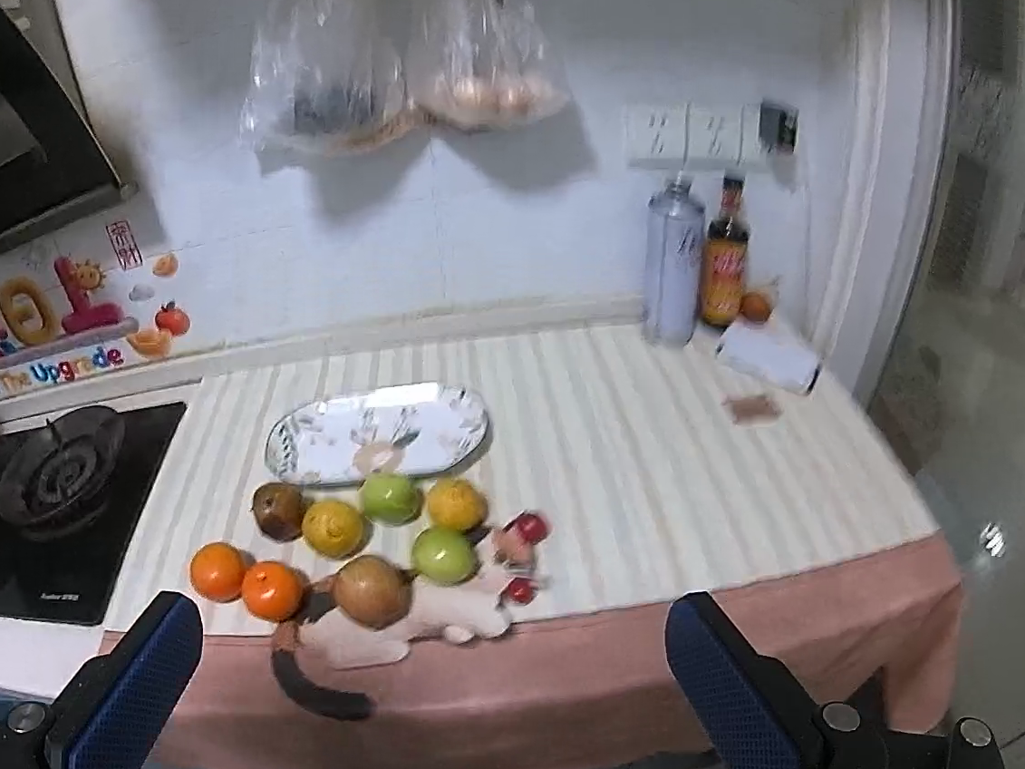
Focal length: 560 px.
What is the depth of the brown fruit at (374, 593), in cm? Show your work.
Real size ≈ 7.4 cm
Edge pixels: (342, 567), (404, 617)
Size in pixels = √((404 - 342)² + (617 - 567)²) = 80 px
Distance from the camera = focal length · real size / size in pixels = 560 · 7.4 / 80 = 51.8 cm
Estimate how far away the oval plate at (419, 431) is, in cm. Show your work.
Real size ≈ 28.1 cm
Edge pixels: (266, 446), (487, 423)
Size in pixels = √((487 - 266)² + (446 - 423)²) = 222 px
Distance from the camera = focal length · real size / size in pixels = 560 · 28.1 / 222 = 70.9 cm
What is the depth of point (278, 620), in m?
0.529
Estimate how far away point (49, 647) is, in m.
0.524
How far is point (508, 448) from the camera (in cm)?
67.0
